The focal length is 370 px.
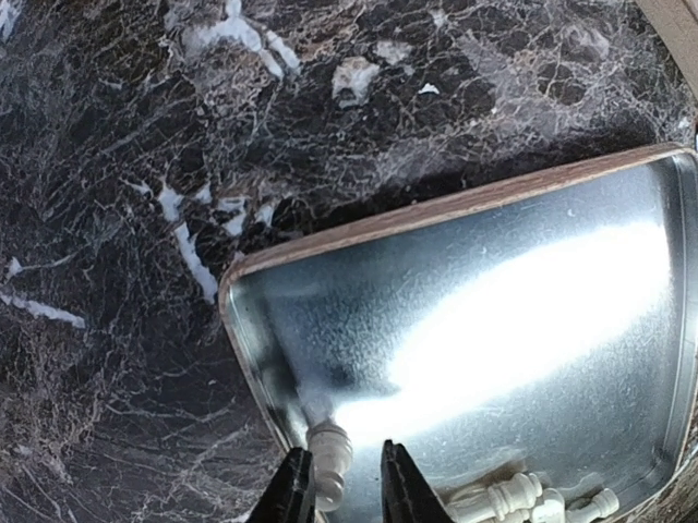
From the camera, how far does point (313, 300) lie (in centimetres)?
10.7

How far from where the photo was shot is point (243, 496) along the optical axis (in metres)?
0.125

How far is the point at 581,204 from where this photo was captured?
0.100 m

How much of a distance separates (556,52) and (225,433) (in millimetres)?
175

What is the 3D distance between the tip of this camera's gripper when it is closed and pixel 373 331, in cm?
3.8

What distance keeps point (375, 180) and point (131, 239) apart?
0.079 m

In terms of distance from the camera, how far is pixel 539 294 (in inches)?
4.20

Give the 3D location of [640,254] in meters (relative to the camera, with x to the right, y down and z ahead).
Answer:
(0.108, -0.003, 0.104)

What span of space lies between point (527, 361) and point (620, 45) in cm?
12.3

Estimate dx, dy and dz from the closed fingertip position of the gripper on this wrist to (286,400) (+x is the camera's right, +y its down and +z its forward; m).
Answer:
(-0.020, -0.010, 0.022)

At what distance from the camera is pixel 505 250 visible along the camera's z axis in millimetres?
104

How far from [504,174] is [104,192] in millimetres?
128

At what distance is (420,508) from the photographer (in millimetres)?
61

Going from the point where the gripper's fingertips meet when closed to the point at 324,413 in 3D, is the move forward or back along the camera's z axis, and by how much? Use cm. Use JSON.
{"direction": "forward", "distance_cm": 2.3}

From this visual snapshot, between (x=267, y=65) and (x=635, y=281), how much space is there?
145mm

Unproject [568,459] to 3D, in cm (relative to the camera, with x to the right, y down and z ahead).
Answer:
(9.5, 8.2, 12.0)

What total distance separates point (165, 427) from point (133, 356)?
0.030m

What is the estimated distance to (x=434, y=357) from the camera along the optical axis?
4.35 inches

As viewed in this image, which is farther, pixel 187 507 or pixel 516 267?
pixel 187 507

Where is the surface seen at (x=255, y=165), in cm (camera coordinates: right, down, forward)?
(-2.4, -2.8, 10.5)

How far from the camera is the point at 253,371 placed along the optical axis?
11.2 centimetres

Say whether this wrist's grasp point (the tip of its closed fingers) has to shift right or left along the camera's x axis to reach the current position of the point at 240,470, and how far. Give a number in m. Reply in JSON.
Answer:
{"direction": "left", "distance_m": 0.040}

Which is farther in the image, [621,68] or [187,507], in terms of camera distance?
[187,507]

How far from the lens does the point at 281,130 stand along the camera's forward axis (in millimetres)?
103
